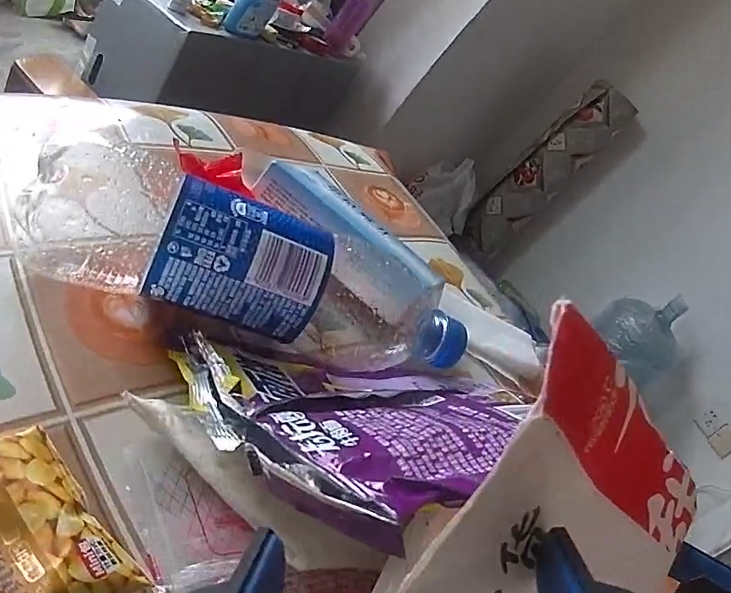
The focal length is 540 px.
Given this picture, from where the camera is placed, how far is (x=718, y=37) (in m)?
1.276

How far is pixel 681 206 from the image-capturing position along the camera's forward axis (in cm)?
141.3

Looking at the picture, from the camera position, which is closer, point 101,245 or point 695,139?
point 101,245

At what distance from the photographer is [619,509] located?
0.419 feet

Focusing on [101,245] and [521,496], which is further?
[101,245]

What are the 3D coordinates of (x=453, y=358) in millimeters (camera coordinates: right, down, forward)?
(48, 33, 288)

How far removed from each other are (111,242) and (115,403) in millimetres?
104

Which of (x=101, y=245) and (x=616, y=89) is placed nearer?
(x=101, y=245)

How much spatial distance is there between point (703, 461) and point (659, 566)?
5.339 feet

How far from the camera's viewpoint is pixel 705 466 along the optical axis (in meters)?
1.386

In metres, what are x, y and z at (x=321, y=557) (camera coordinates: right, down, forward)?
(-0.018, 0.099, 0.189)

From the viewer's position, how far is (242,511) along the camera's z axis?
0.187 metres

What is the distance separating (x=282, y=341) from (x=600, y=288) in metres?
1.557

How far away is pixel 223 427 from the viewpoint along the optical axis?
19.3cm

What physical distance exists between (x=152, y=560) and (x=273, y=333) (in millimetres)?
114

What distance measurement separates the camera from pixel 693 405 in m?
1.415

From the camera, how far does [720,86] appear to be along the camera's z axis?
4.259 ft

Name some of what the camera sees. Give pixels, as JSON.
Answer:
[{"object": "clear plastic bottle", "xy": [265, 262]}, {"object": "purple wrapper", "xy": [378, 445]}]
